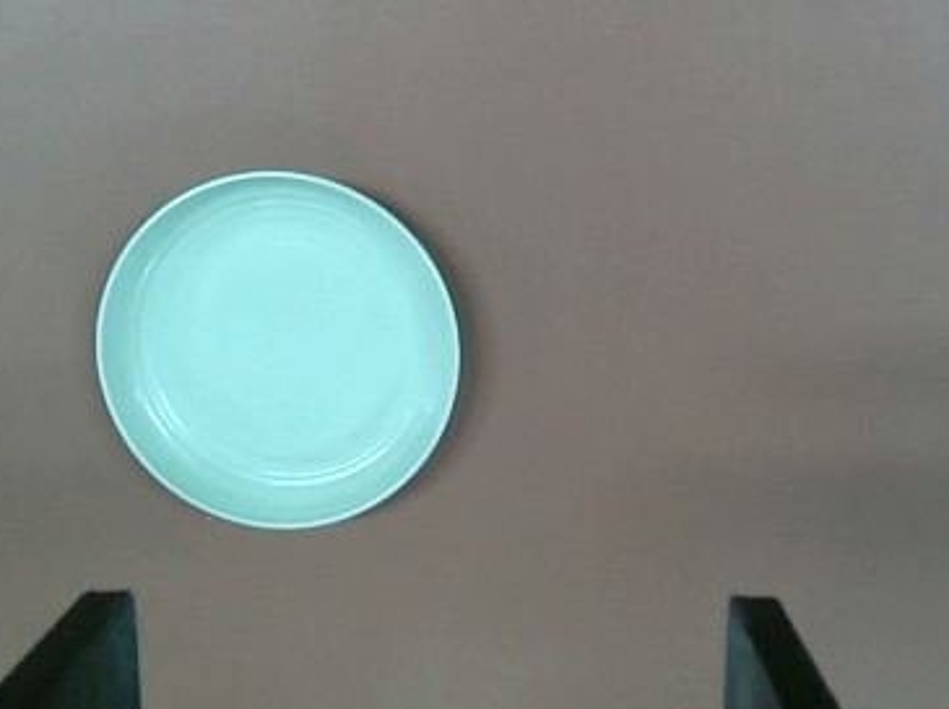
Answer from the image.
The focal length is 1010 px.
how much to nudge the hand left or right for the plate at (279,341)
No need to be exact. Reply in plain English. 11 centimeters left, approximately.
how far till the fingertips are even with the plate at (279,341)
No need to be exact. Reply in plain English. Around 40 centimeters to go.
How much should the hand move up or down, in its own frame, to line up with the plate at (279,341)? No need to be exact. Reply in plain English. Move the gripper 4 centimeters down.
